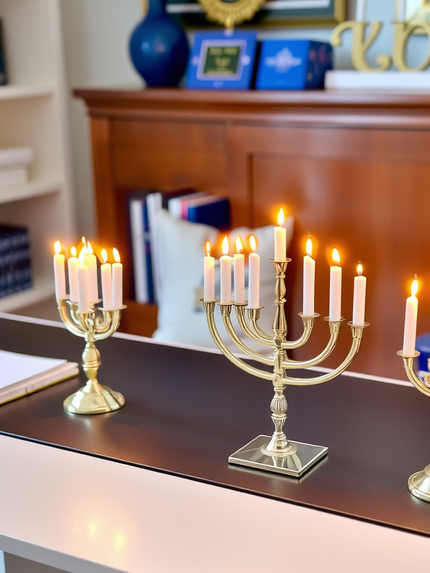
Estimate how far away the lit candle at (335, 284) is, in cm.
120.3
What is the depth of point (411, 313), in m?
1.14
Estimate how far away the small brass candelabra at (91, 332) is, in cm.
151.4
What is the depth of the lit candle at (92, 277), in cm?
144.4
